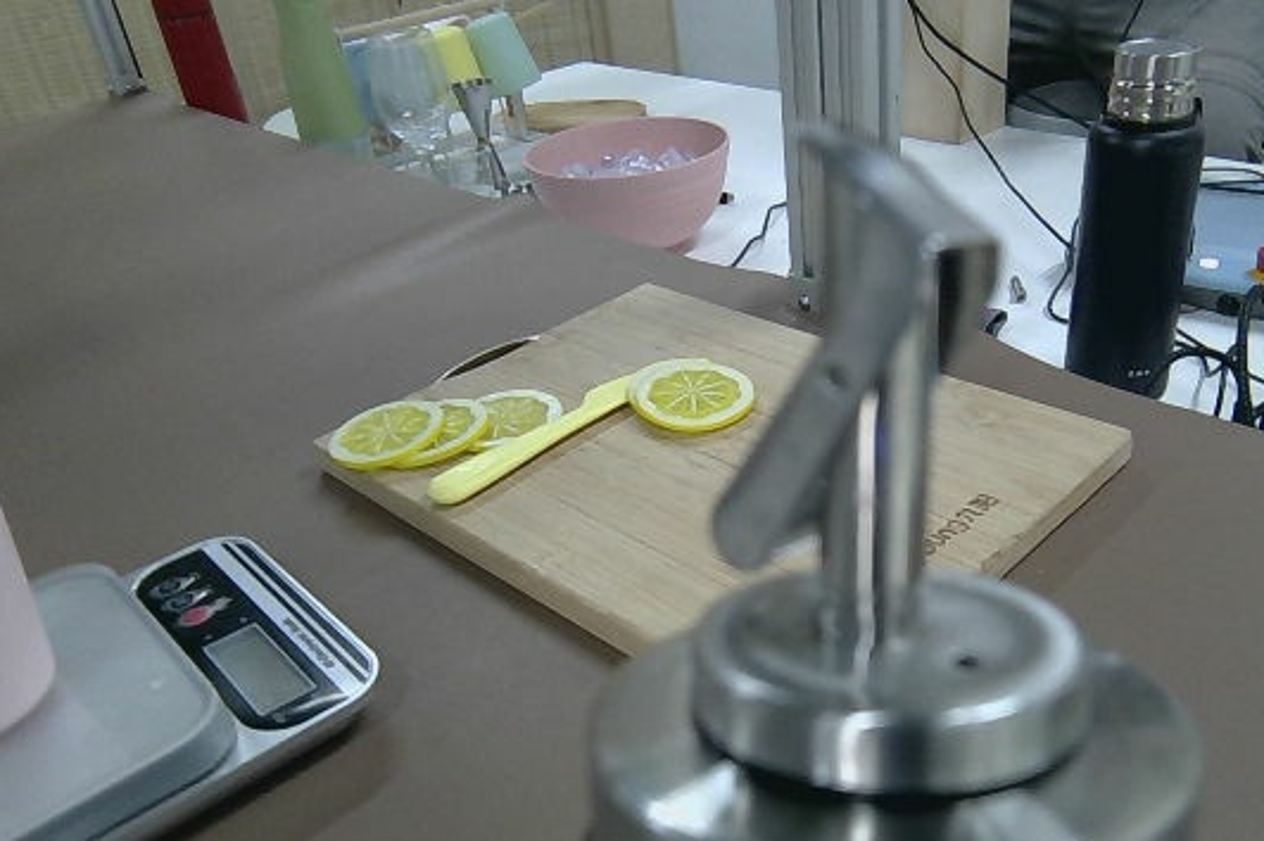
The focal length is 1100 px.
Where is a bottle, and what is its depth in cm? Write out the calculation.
Position in the image: (1144, 157)
Edges: (1083, 206), (1191, 222)
Span in pixels = √((1191 − 1083)² + (222 − 206)²) = 109 px
Physical span ≈ 6.6 cm
Depth = focal length × physical span / span in pixels = 1100 × 6.6 / 109 = 66.6 cm
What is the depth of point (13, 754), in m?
0.357
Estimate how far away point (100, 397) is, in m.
0.657
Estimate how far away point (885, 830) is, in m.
0.184
